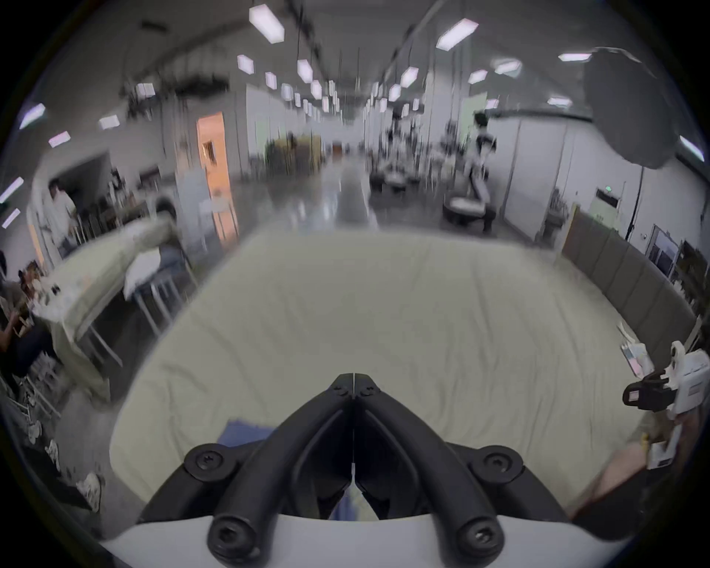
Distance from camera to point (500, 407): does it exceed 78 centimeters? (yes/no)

No.

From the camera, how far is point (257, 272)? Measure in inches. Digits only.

28.0

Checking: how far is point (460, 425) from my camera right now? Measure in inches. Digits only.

12.0

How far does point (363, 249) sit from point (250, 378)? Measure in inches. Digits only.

25.5

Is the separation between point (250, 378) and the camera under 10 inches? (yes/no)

No.

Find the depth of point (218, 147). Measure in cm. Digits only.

533.4

